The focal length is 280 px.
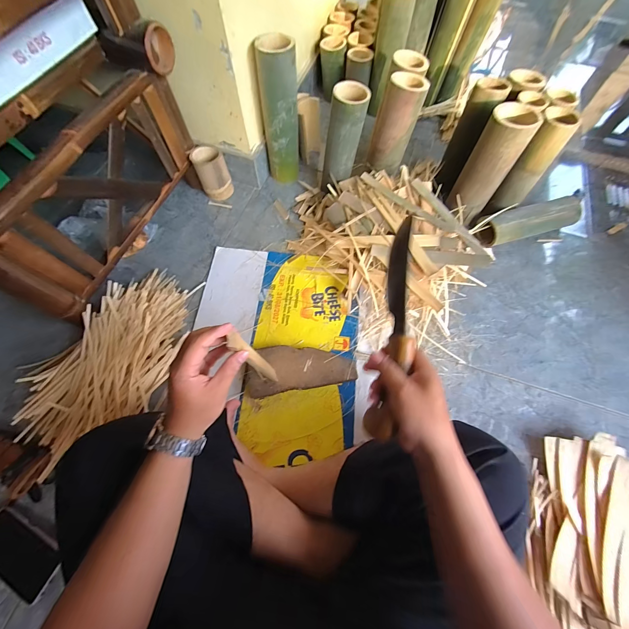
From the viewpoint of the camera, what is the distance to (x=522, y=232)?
30.79 inches

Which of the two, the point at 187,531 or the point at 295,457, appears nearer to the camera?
the point at 187,531

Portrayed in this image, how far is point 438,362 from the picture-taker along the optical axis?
26.30 inches

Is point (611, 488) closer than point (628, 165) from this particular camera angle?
Yes

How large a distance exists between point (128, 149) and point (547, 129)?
1.144m

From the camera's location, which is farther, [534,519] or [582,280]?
[582,280]

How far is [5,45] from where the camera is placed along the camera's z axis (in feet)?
1.436

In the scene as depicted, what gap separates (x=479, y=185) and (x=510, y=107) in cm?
16.6

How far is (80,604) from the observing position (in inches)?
10.65

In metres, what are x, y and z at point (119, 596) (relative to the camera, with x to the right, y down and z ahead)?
(-0.199, 0.288, 0.287)

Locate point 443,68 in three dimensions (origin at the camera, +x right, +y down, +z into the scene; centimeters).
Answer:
(42.0, -80.1, 91.4)

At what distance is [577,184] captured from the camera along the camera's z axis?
928mm

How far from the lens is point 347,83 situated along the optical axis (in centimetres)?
64.4

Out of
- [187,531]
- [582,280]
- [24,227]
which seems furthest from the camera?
[582,280]

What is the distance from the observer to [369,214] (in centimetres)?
71.9

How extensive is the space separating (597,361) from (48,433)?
1226mm

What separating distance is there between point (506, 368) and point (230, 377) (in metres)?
0.644

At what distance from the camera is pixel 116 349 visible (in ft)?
1.945

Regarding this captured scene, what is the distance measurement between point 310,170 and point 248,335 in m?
0.631

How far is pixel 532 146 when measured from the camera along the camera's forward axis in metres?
0.655

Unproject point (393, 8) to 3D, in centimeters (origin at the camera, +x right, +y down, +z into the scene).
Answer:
(21.8, -84.2, 77.3)

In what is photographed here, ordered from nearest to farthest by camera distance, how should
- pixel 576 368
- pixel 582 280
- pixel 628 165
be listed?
pixel 576 368 → pixel 582 280 → pixel 628 165

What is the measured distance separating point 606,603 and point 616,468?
0.227m
